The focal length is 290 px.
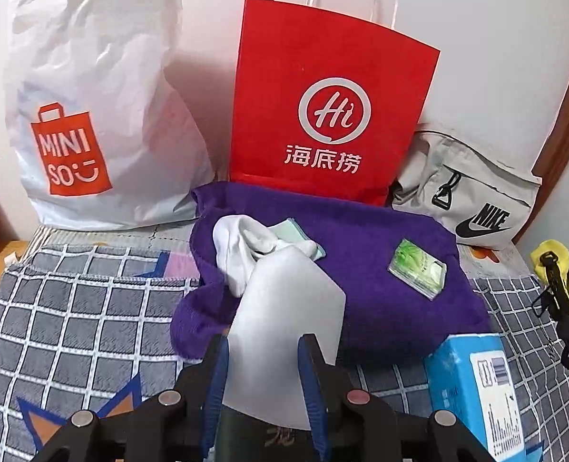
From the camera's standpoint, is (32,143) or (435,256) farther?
(435,256)

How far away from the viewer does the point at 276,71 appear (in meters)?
0.280

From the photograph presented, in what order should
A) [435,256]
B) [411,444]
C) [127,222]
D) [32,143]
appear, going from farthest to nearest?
[435,256], [127,222], [32,143], [411,444]

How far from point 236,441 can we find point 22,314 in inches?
10.21

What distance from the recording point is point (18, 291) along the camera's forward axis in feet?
0.722

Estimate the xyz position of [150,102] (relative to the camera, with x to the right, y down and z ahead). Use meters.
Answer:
(-0.112, -0.114, 0.216)

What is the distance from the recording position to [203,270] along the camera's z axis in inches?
10.09

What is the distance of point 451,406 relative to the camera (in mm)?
204

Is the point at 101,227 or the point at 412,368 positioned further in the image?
the point at 101,227

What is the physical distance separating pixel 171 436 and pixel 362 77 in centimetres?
34.3

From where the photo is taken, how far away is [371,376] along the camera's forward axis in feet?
0.825

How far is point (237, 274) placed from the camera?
27.1 centimetres

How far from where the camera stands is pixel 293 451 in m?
0.141

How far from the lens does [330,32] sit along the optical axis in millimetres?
253

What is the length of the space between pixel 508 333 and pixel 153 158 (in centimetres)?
50.5

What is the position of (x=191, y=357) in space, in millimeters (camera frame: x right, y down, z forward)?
(-80, 109, 227)

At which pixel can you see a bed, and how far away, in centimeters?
(77, 319), 22.9 centimeters

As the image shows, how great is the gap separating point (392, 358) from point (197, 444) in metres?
0.246
